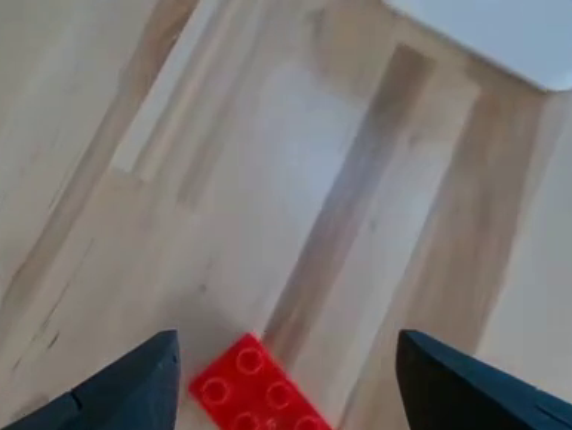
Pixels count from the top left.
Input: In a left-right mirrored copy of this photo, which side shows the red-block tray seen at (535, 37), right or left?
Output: left
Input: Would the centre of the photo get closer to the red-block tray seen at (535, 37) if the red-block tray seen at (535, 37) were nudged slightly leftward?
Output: yes
